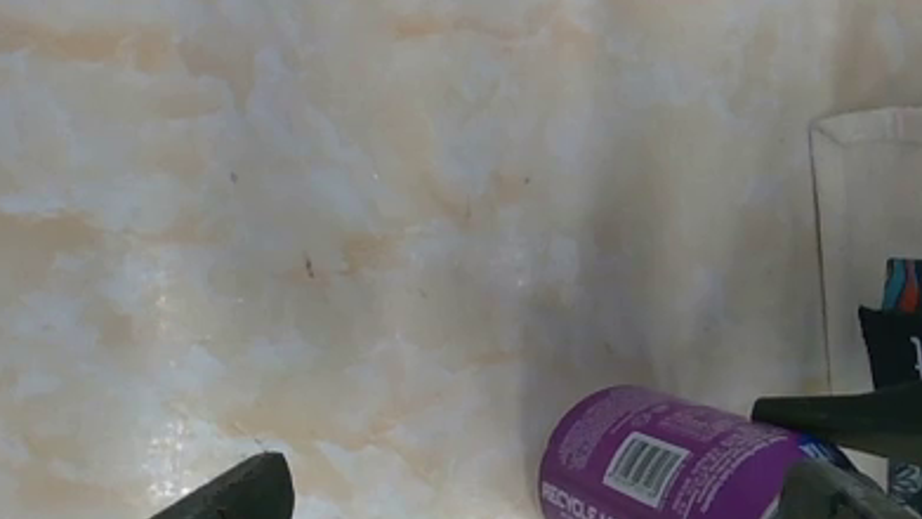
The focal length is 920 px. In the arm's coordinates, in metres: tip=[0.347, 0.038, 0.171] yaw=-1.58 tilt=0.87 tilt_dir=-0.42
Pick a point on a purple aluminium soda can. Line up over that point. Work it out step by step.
Purple aluminium soda can: at (656, 482)
Spot straight below the gripper: (328, 385)
Gap right in the image ≈ 0.081 m
Gap up in the image ≈ -0.026 m
Image right, in the arm's axes = (cos(yaw), sin(yaw)) = (cos(-1.58), sin(-1.58)) = (-0.009, -1.000)
Image up, in the arm's axes = (-sin(yaw), cos(yaw)) = (1.000, -0.009)
Move = gap right * image right + gap up * image up = 0.081 * (-0.009, -1.000) + (-0.026) * (1.000, -0.009) = (-0.027, -0.081) m
New position = tip + move = (0.347, 0.038) + (-0.027, -0.081) = (0.320, -0.043) m
Distance to move = sqrt((-0.027)^2 + (-0.081)^2) = 0.085 m
Lined up before moving (within 0.02 m)? 0.085 >= 0.02, so no
